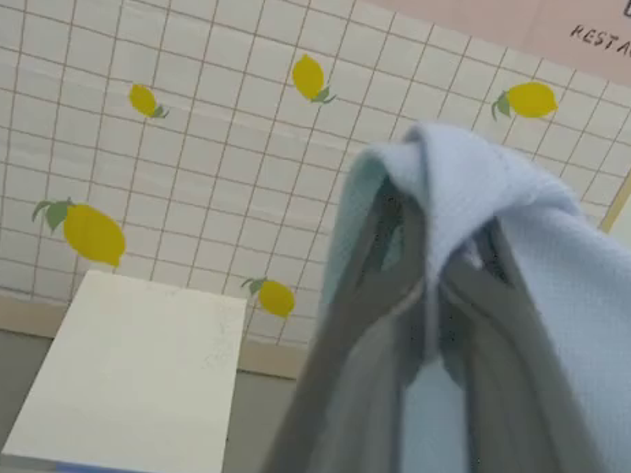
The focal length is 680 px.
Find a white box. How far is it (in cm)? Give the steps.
Location: (133, 373)
Edges: (44, 360), (234, 392)
Apparent size = √((234 - 44)² + (392 - 360)²) = 193 px
Real size ≈ 20.7 cm
Depth = focal length × real size / apparent size = 680 × 20.7 / 193 = 72.9 cm
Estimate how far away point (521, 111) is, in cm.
82.4
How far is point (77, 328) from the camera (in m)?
0.78
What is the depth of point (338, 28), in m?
0.75
